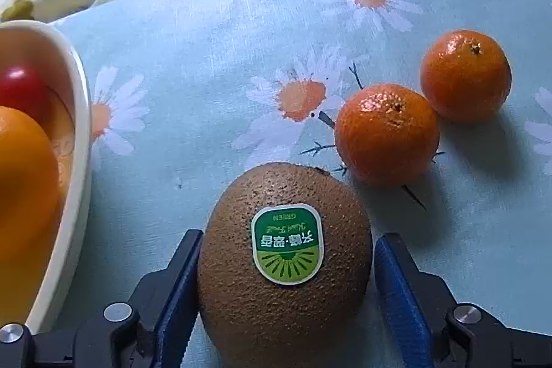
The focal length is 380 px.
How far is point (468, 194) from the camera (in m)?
0.134
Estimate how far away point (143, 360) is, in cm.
6.6
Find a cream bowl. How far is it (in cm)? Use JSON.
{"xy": [76, 160], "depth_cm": 11.1}
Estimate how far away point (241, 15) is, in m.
0.190
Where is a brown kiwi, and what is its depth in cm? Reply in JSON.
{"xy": [285, 271], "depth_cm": 9.1}
